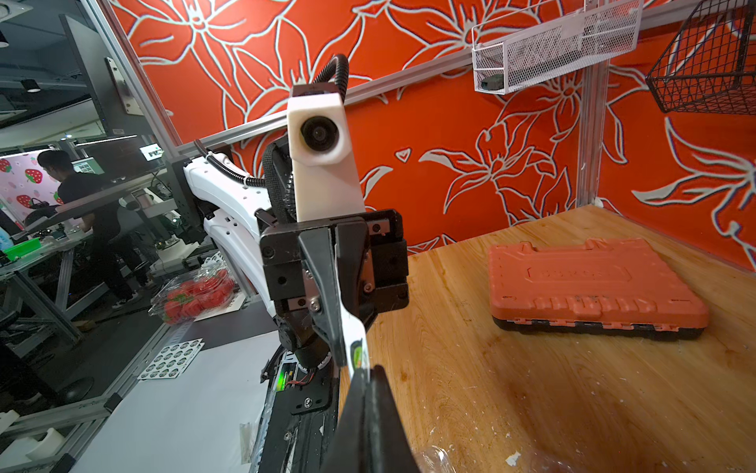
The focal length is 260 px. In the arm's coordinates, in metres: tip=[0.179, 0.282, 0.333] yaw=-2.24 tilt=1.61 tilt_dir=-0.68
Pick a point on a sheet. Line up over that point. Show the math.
Sheet: at (355, 343)
Where the gripper would land: below the picture
Offset right in the picture ~ -0.006 m
Offset up in the picture ~ 0.013 m
Picture right, in the arm's axes = (cos(yaw), sin(yaw)) = (cos(-2.24), sin(-2.24)) = (-0.620, -0.784)
Picture up, in the arm's axes = (-sin(yaw), cos(yaw)) = (0.784, -0.620)
Move = offset right * picture right + offset up * picture up = -0.006 * (-0.620, -0.784) + 0.013 * (0.784, -0.620) = (0.014, -0.003) m
Goal = tip + move = (0.179, 0.282) + (0.014, -0.003) = (0.193, 0.279) m
Distance to move = sqrt(0.014**2 + (-0.003)**2) = 0.014 m
Lined up before the move (within 0.02 m)? 0.014 < 0.02, so yes
